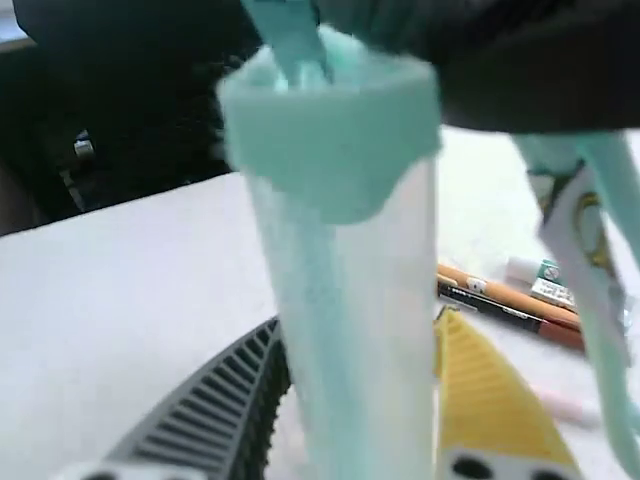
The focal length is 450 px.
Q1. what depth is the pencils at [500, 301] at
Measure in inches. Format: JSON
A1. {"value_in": 12.1}

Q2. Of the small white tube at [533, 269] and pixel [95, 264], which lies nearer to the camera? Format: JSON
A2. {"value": "small white tube at [533, 269]"}

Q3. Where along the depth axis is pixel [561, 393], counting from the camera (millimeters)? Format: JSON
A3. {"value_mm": 258}

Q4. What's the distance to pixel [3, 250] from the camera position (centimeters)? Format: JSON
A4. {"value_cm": 48.1}

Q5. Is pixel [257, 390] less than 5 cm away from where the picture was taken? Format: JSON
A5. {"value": false}

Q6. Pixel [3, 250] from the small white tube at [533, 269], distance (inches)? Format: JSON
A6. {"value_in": 20.3}

